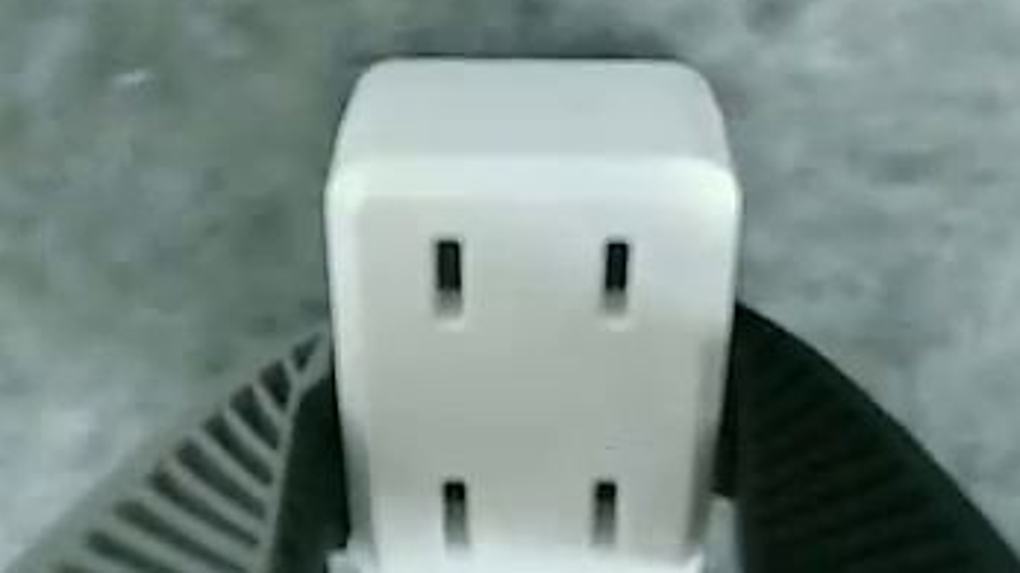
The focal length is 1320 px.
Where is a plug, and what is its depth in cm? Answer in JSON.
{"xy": [530, 215], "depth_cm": 9.8}
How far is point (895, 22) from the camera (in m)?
0.11
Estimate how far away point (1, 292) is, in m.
0.12
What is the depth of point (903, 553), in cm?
9.0
